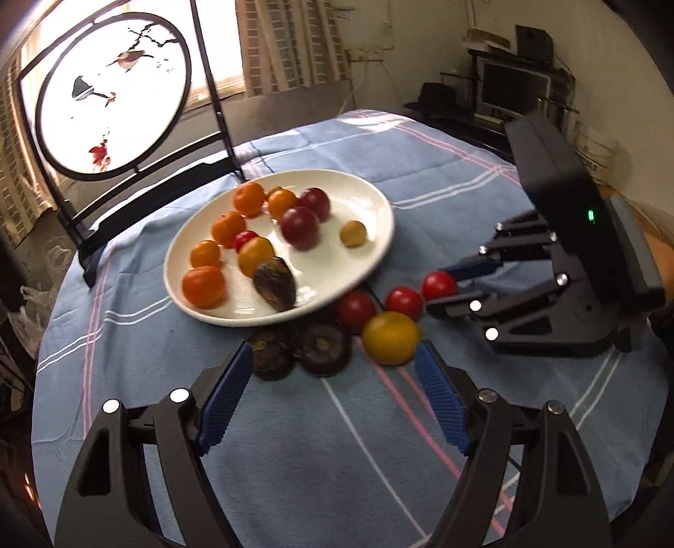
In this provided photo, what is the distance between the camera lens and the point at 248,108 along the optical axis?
2.907 ft

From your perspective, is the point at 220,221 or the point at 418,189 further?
the point at 418,189

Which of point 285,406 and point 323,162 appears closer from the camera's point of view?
point 285,406

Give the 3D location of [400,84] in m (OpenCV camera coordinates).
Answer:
(0.351, -1.009, 1.045)

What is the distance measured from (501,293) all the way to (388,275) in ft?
0.359

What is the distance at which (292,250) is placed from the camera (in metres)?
0.269

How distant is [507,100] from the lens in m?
0.898

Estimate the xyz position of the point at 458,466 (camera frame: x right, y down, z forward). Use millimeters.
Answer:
(79, 118, 116)

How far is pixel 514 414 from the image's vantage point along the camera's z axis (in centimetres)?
6.3

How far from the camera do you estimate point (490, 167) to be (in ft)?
1.148

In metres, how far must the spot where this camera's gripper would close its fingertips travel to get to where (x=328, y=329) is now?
0.053

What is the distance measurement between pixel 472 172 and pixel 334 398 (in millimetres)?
389

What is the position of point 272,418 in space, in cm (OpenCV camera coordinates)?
(-4.2, 9.9, 15.9)

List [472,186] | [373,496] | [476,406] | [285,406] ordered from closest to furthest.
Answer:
1. [476,406]
2. [373,496]
3. [285,406]
4. [472,186]

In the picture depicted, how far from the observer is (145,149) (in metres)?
0.305

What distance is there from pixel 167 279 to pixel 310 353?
165 mm

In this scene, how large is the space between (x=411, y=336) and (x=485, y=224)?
20.1 cm

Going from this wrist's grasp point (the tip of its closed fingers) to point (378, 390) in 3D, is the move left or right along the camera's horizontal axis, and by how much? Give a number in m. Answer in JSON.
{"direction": "right", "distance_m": 0.032}

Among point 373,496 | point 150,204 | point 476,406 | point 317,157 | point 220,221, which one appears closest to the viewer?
point 476,406

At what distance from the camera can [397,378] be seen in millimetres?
171

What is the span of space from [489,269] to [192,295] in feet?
0.806

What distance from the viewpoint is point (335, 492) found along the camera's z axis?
0.118 metres

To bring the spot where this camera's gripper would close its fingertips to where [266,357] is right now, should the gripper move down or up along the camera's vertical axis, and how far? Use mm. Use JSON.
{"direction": "down", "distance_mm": 22}

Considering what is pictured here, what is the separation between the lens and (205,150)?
912mm

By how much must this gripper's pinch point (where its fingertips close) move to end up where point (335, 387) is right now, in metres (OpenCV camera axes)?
(0.002, 0.043, 0.042)

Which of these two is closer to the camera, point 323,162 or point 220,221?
point 220,221

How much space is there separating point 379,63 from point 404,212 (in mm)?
1179
